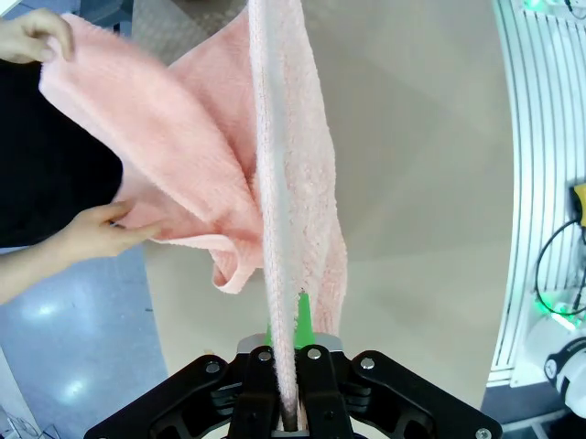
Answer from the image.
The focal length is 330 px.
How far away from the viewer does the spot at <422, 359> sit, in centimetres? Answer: Approx. 48.1 centimetres.
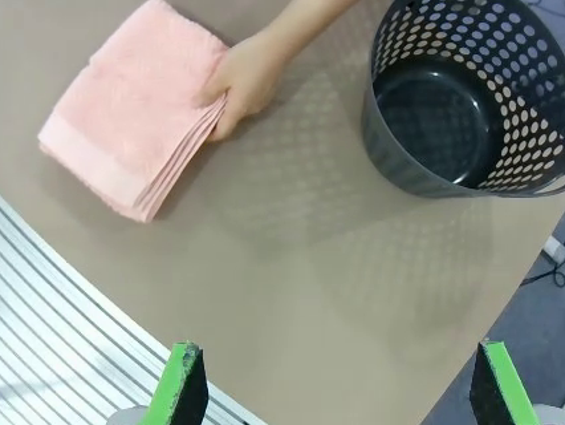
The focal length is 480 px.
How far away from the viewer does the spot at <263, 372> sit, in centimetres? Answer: Approx. 61.3 centimetres.
